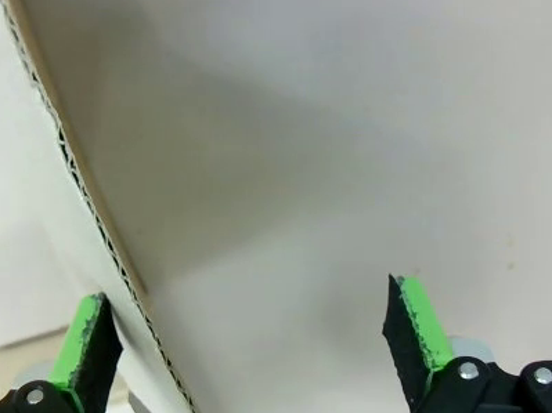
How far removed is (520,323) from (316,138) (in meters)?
0.231

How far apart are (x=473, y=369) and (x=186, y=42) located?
24.2cm

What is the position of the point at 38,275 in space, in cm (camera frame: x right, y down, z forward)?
(-15.4, 4.7, 29.9)

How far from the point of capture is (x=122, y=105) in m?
0.283

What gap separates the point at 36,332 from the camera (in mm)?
311

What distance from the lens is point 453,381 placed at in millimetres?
93

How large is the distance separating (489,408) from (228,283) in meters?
0.246

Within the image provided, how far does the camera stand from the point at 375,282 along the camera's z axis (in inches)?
13.32

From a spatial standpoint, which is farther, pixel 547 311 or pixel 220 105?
pixel 547 311

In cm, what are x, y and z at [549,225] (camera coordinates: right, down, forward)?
(21.0, 1.7, 34.5)

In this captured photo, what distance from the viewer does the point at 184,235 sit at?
31.2 centimetres

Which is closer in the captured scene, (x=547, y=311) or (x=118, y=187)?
(x=118, y=187)

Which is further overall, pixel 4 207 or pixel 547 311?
pixel 547 311

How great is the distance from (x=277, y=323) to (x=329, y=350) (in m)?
0.046

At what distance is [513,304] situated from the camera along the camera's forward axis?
0.361 metres

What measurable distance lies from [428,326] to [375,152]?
0.207 meters

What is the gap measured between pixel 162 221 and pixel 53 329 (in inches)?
4.33

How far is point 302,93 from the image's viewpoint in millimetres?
295

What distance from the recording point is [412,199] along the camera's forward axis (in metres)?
0.324

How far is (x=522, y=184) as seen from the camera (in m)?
0.332

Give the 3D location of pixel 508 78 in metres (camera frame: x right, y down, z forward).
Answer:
(0.159, -0.085, 0.308)
